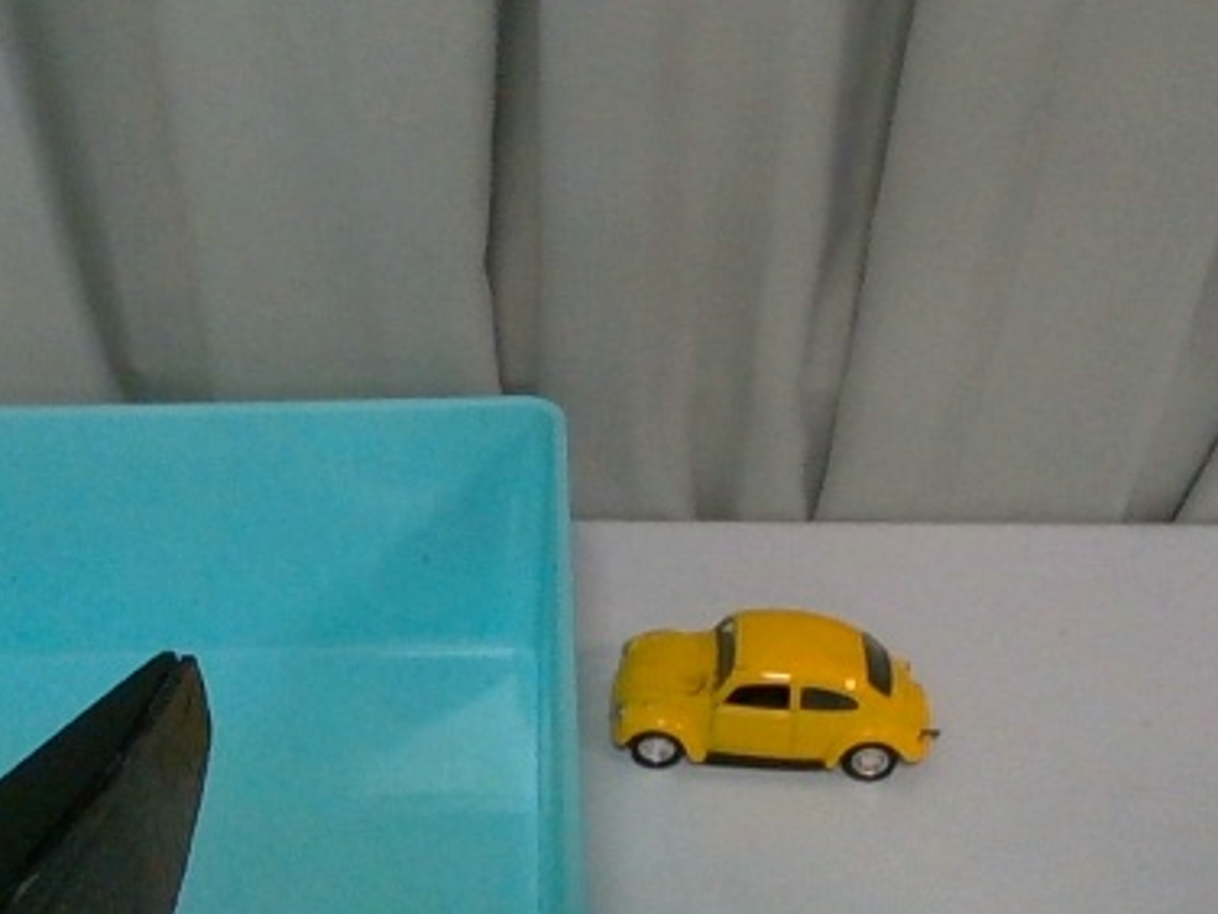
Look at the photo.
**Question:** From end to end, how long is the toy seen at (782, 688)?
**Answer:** 10.3 centimetres.

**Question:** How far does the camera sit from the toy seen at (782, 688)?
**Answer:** 41.1 centimetres.

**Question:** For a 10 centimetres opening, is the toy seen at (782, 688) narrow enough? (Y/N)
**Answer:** Y.

